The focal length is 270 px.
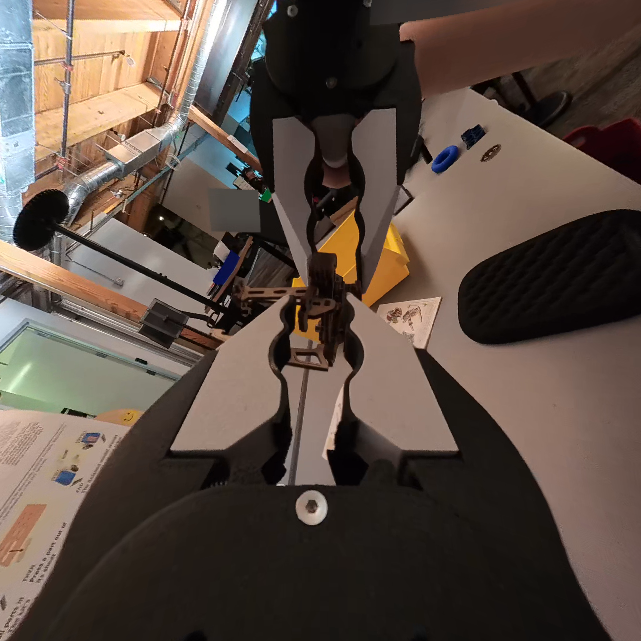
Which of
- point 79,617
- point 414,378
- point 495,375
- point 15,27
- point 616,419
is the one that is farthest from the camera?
point 15,27

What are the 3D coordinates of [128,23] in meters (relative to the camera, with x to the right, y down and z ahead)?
(-2.301, -3.562, 3.226)

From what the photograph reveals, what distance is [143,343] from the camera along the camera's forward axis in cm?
436.7

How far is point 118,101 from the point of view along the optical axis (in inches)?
166.27

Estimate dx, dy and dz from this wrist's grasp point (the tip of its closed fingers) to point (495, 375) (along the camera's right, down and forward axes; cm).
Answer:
(19.7, 7.6, 15.0)

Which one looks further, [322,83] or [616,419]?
[616,419]

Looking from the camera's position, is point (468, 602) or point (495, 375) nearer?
point (468, 602)

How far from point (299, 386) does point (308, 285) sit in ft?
1.742

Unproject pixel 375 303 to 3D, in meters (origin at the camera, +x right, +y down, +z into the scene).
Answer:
(0.115, -0.036, 0.561)

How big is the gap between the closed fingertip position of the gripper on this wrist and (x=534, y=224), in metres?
0.363

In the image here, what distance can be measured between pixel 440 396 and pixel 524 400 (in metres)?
0.263

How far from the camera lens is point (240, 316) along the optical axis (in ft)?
7.059

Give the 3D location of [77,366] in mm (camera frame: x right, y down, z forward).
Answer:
(-3189, 606, 3527)

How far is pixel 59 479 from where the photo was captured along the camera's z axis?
370mm

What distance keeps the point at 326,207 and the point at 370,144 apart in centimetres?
100.4

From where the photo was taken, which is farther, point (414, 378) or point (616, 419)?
point (616, 419)

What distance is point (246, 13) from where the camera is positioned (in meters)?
4.425

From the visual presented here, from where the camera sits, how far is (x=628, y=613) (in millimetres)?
169

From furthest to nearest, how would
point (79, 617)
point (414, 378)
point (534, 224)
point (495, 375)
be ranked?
point (534, 224), point (495, 375), point (414, 378), point (79, 617)

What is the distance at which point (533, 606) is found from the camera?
39 millimetres

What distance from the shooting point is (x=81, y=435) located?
1.332 feet

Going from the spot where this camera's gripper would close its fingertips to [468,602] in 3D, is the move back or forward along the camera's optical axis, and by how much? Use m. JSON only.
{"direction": "back", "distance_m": 0.113}

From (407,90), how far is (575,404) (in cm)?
28.1

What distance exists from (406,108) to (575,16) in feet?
0.682

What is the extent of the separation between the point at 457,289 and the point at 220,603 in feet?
1.434

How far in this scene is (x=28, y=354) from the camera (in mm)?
3319

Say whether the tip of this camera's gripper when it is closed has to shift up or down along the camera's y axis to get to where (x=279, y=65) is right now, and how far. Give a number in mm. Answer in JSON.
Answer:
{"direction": "up", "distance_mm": 124}
